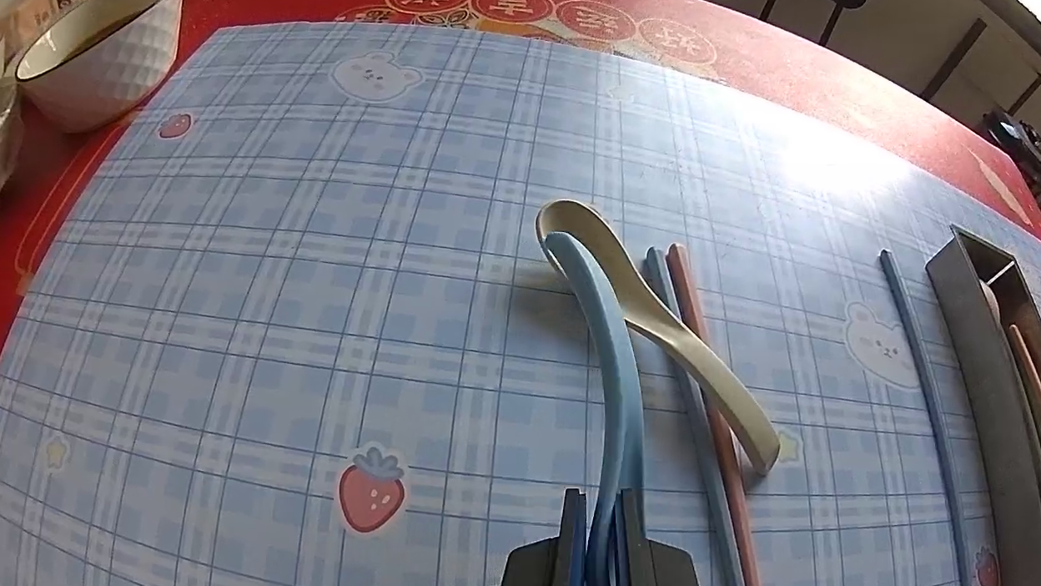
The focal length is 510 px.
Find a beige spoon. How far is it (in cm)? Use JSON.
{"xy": [644, 310], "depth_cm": 21.6}
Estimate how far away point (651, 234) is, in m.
0.254
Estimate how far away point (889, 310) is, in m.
0.283
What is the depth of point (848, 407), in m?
0.238
